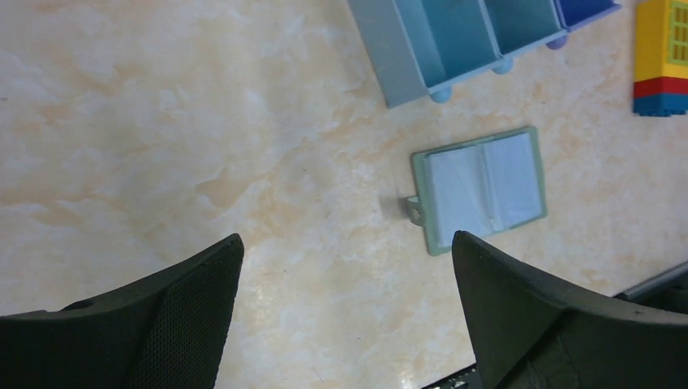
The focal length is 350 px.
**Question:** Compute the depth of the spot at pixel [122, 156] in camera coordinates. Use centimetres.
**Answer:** 26.0

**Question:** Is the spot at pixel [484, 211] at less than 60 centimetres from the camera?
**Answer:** yep

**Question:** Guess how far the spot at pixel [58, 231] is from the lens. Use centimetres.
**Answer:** 24.8

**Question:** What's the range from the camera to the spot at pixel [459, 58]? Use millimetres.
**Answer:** 316

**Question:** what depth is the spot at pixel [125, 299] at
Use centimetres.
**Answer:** 7.9

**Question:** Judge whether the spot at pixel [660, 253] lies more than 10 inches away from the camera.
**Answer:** yep

